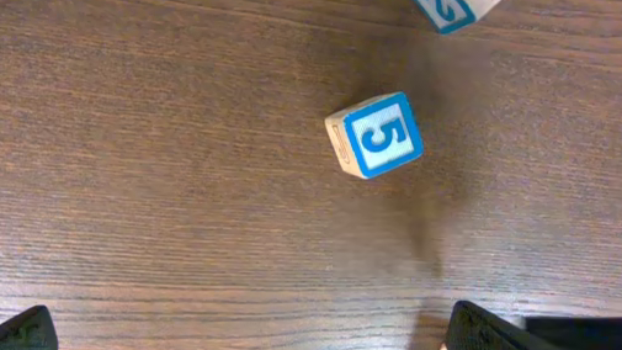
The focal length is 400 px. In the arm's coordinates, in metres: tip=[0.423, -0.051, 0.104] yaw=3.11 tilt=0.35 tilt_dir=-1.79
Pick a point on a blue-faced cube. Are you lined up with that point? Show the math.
Blue-faced cube: at (372, 128)
Where the gripper would land: (238, 226)
Offset right in the image ≈ 0.057 m
Offset up in the image ≈ 0.050 m
Image right, in the arm's axes = (cos(yaw), sin(yaw)) = (cos(3.11), sin(3.11)) = (-1.000, 0.032)
Image up, in the arm's axes = (-sin(yaw), cos(yaw)) = (-0.032, -1.000)
Move = offset right · image right + offset up · image up = 0.057 · (-1.000, 0.032) + 0.050 · (-0.032, -1.000) = (-0.059, -0.048) m
New position = tip + move = (0.423, -0.051) + (-0.059, -0.048) = (0.364, -0.099) m
Length of the move = √((-0.059)² + (-0.048)²) = 0.076 m
Lined up (within 0.02 m)? 0.076 ≥ 0.02, so no
